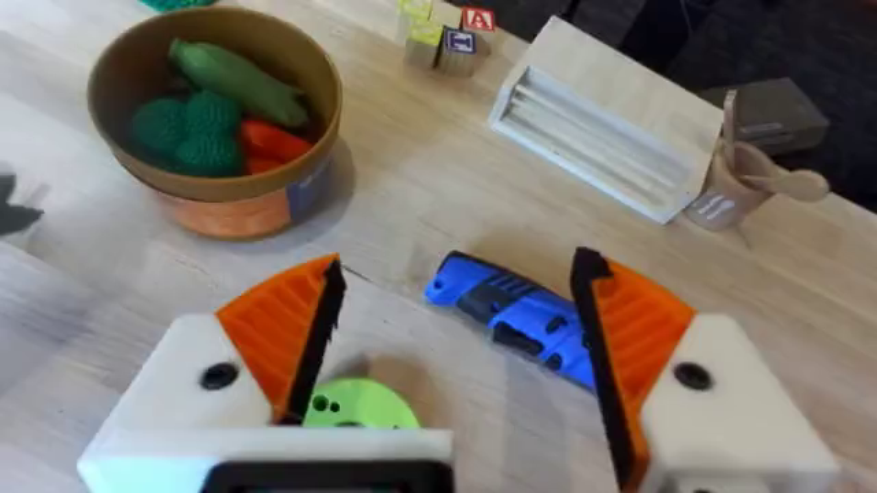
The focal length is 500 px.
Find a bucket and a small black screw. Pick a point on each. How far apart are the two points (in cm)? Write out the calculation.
Bucket: at (239, 207), depth ~ 29.9 cm
Small black screw: at (221, 375), depth ~ 11.7 cm
Gap in the image plane ~ 8.7 cm
Depth gap = 29.9 - 11.7 = 18.2 cm
Distance = sqrt(gap in the image plane**2 + depth gap**2) = sqrt(8.7**2 + 18.2**2) = 20.2 cm
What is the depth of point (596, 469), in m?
0.343
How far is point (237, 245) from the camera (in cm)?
36.2
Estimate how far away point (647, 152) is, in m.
0.431
